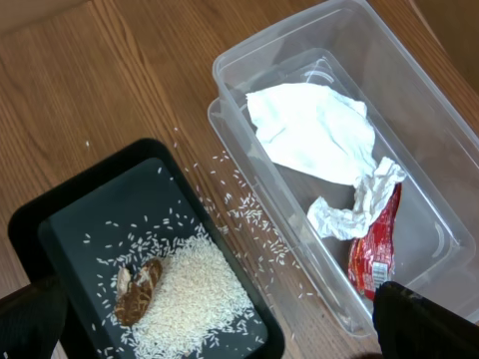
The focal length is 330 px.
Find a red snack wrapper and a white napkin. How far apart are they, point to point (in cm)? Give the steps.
Red snack wrapper: at (370, 270), depth ≈ 35.8 cm
White napkin: at (314, 134), depth ≈ 39.1 cm
Difference across the image ≈ 16.5 cm
Depth difference = 39.1 − 35.8 = 3.3 cm
Straight-line distance = √(difference across the image² + depth difference²) = √(16.5² + 3.3²) = 16.8 cm
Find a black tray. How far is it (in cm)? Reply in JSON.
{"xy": [119, 192], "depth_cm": 38.4}
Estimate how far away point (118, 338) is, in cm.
34.5
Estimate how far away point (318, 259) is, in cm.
33.8
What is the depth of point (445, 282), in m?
0.36
